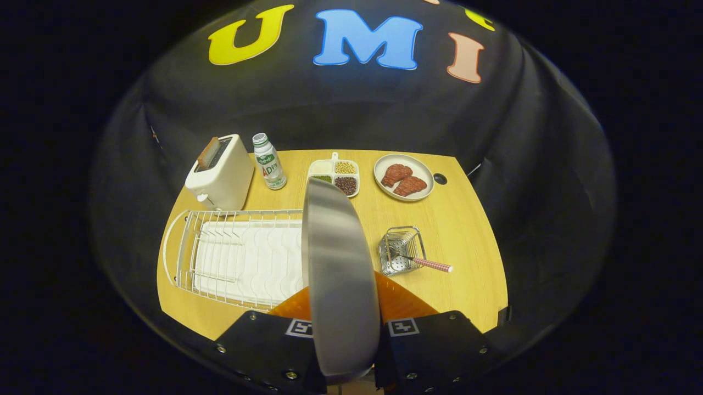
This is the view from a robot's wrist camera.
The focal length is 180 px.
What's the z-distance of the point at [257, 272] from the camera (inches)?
Somewhere near 13.5 inches.
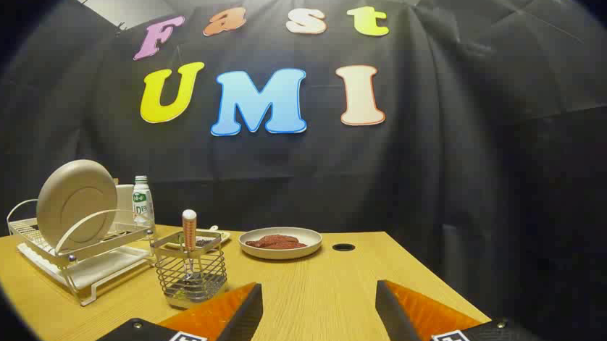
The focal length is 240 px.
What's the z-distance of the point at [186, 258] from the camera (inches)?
Somewhere near 8.8 inches.
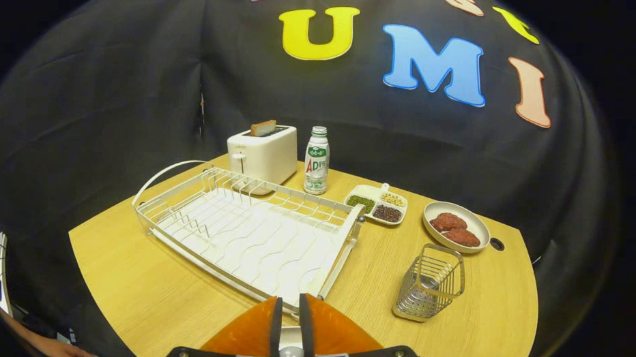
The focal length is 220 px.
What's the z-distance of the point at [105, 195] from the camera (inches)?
Somewhere near 22.6 inches.
